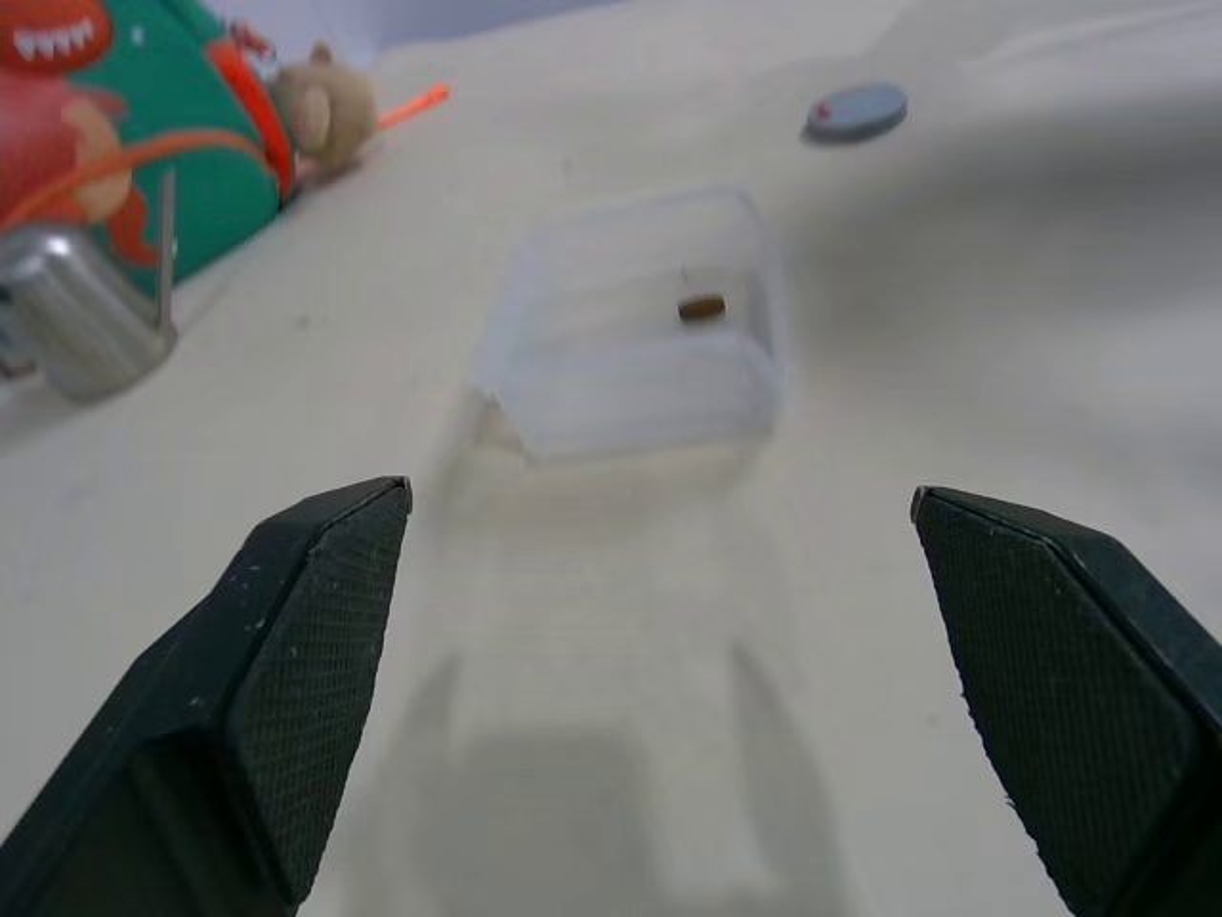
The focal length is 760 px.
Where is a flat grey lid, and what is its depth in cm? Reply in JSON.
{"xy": [858, 113], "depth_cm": 41.3}
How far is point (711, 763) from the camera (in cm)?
18.4
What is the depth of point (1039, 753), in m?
0.075
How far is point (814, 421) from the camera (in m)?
0.261
